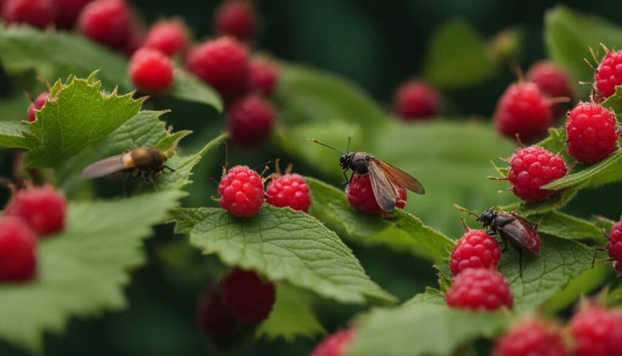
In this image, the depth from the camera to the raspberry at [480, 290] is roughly 30 cm.
